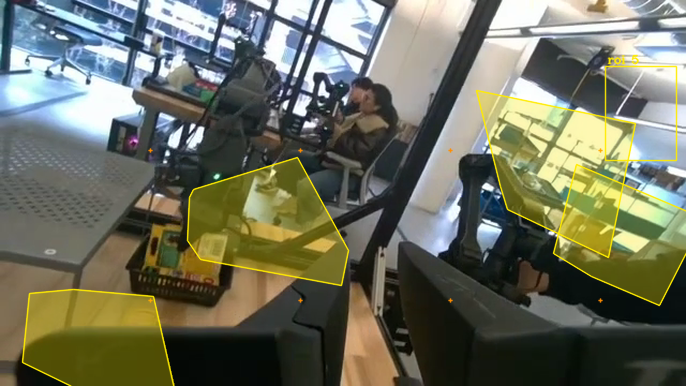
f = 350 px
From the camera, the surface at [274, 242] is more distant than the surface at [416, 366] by sixteen centimetres.
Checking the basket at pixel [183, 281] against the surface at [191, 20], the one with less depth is the basket at pixel [183, 281].
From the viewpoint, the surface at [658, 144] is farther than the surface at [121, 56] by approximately fifty-eight centimetres.
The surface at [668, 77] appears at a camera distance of four hundred four centimetres.
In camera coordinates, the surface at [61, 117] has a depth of three hundred seven centimetres.
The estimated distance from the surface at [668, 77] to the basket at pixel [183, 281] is five hundred fifty-seven centimetres.
